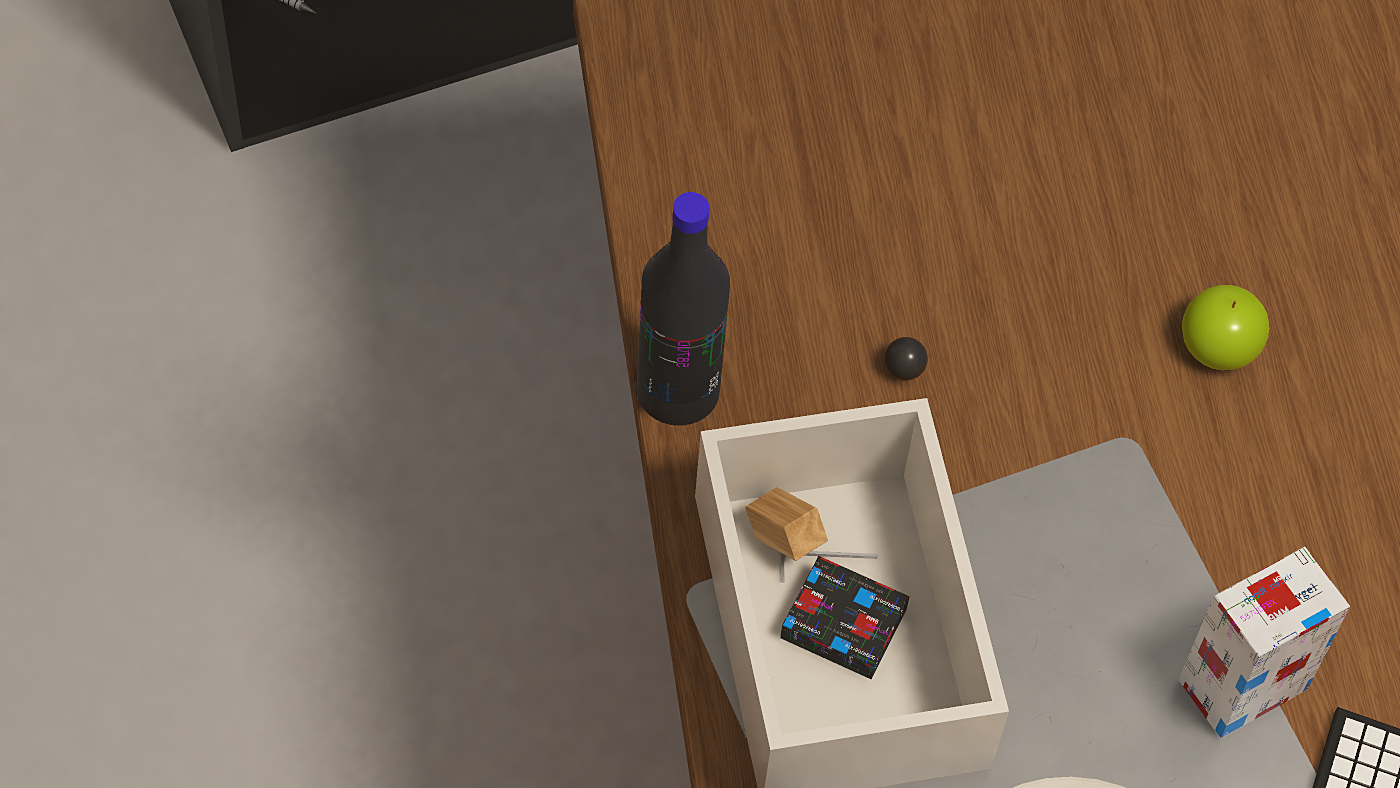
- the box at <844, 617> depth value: 2.65 m
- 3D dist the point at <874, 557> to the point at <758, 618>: 0.12 m
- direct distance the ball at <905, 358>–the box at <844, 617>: 0.27 m
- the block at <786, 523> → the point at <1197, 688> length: 0.38 m
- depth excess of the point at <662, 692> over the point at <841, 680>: 0.70 m
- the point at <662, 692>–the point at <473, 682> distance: 0.21 m
